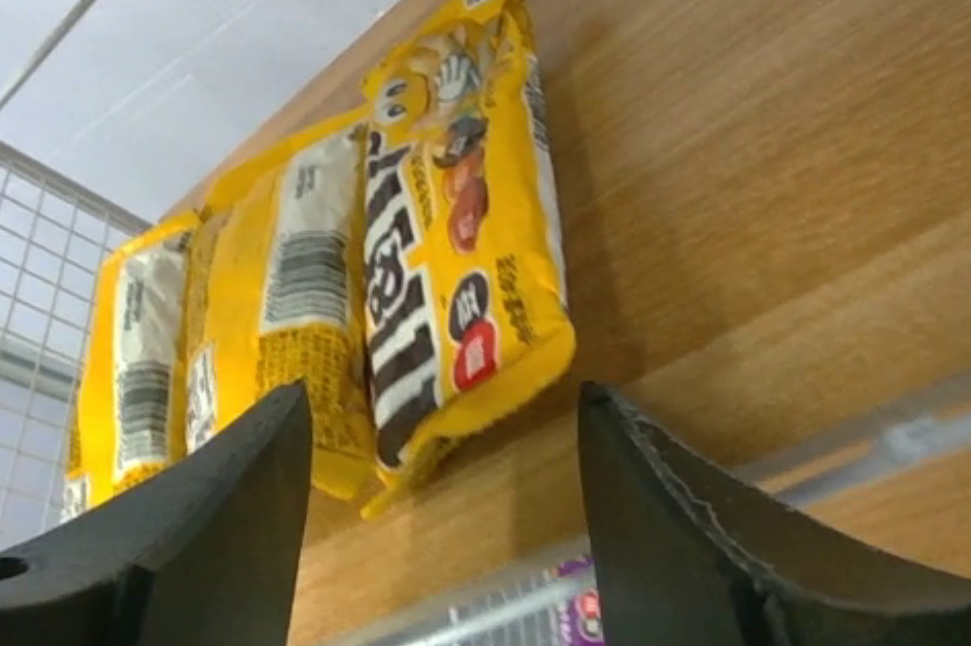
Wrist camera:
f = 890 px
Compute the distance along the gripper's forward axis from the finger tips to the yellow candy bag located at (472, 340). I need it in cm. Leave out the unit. 0.8
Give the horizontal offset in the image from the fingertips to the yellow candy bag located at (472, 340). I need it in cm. right by 0.5
